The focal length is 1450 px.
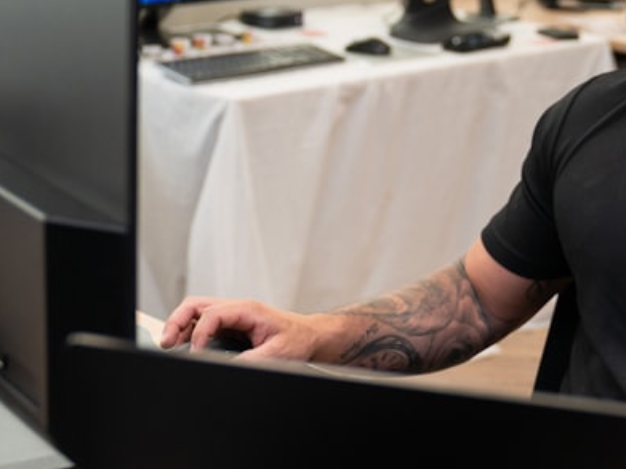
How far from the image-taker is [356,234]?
139 inches

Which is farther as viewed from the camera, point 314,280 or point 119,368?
point 314,280

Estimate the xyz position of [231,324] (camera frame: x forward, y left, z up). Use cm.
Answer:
(139, 8, -8)

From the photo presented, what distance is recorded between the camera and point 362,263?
358 cm

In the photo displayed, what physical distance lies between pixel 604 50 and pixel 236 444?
10.6 ft

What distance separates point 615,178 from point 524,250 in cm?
16

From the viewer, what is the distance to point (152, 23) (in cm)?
362

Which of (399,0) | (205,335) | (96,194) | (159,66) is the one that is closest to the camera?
(96,194)

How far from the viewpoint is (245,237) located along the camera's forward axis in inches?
127

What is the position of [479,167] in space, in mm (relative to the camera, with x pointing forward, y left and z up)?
(3743, -432, 174)

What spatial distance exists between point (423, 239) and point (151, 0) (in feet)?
2.97

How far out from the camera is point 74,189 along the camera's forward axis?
3.11ft

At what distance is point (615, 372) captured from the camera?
5.05 feet

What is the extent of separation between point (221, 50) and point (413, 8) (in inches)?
21.7

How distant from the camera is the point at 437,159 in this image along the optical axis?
3.62 metres

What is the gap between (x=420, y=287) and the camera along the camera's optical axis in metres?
1.66

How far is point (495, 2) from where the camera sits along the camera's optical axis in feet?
14.6

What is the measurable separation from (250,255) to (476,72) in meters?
0.78

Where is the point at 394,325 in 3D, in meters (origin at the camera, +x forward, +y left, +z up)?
(1.60, -0.09, -0.10)

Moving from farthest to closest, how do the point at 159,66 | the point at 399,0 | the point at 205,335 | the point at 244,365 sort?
the point at 399,0, the point at 159,66, the point at 205,335, the point at 244,365

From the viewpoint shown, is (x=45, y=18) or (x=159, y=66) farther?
(x=159, y=66)

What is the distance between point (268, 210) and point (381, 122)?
0.36m
